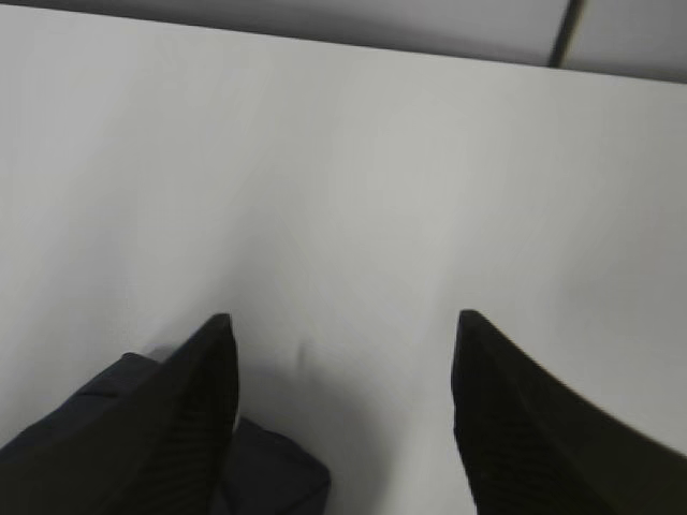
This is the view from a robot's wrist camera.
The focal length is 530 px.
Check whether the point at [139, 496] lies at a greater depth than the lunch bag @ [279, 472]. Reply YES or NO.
NO
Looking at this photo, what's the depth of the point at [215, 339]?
10.2cm
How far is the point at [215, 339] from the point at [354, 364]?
19.0cm
